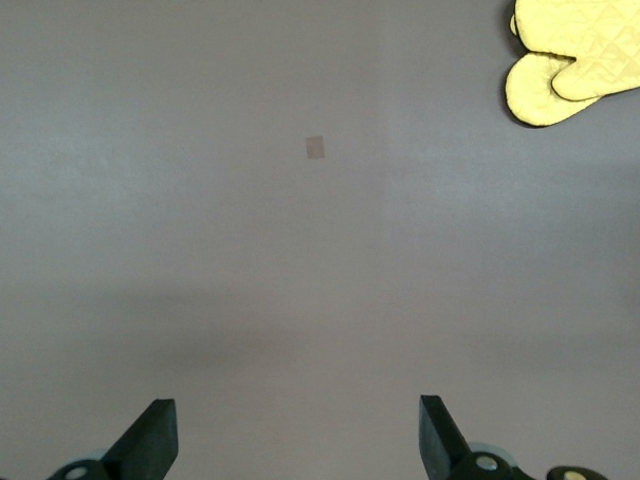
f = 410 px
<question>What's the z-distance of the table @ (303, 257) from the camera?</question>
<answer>about 57cm</answer>
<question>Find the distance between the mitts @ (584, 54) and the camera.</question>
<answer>about 52cm</answer>
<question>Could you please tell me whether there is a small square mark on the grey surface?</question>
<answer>Yes, there is a small square mark on the surface, a little above the middle of the picture.</answer>
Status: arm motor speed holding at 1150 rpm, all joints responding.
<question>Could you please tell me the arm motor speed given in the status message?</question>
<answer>The status message gives the arm motor speed as 1150 rpm.</answer>
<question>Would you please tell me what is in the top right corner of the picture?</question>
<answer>Those look like quilted oven mitts, one lying partly over the other.</answer>
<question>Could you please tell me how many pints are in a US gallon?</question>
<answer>There are eight US pints in a US gallon.</answer>
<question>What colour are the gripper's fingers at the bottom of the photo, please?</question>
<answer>Mostly black</answer>
